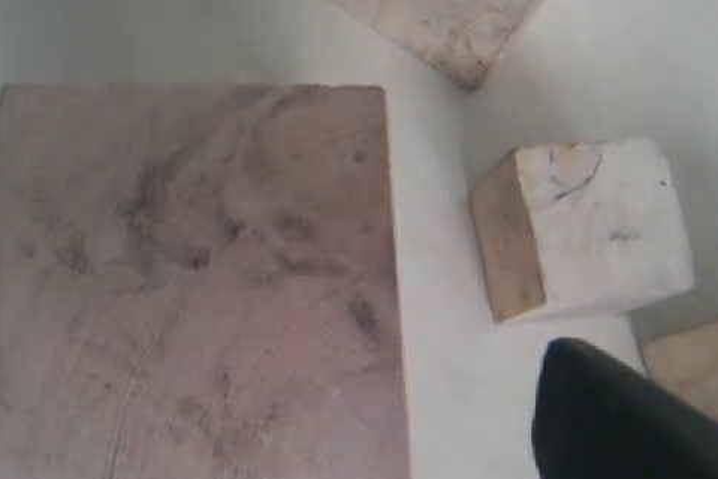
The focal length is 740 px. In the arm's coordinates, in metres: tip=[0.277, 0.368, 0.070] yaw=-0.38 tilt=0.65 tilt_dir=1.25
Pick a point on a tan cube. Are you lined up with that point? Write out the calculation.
Tan cube: at (694, 364)
Where the gripper would land if it went straight down: (264, 391)
Offset right in the image ~ 0.118 m
Offset up in the image ~ 0.008 m
Image right, in the arm's axes = (cos(yaw), sin(yaw)) = (cos(-0.38), sin(-0.38)) = (0.929, -0.371)
Image up, in the arm's axes = (-sin(yaw), cos(yaw)) = (0.371, 0.929)
Move = offset right * image right + offset up * image up = 0.118 * (0.929, -0.371) + 0.008 * (0.371, 0.929) = (0.113, -0.036) m
Goal = tip + move = (0.277, 0.368) + (0.113, -0.036) = (0.390, 0.332) m
Distance to move = sqrt(0.113**2 + (-0.036)**2) = 0.119 m
Lined up (within 0.02 m)? 0.119 >= 0.02, so no
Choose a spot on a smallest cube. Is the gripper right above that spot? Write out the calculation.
Smallest cube: at (581, 228)
Where the gripper would land if it went straight down: (264, 391)
Offset right in the image ~ 0.079 m
Offset up in the image ~ 0.039 m
Image right, in the arm's axes = (cos(yaw), sin(yaw)) = (cos(-0.38), sin(-0.38)) = (0.929, -0.371)
Image up, in the arm's axes = (-sin(yaw), cos(yaw)) = (0.371, 0.929)
Move = offset right * image right + offset up * image up = 0.079 * (0.929, -0.371) + 0.039 * (0.371, 0.929) = (0.088, 0.007) m
Goal = tip + move = (0.277, 0.368) + (0.088, 0.007) = (0.365, 0.375) m
Distance to move = sqrt(0.088**2 + 0.007**2) = 0.088 m
Lined up (within 0.02 m)? 0.088 >= 0.02, so no
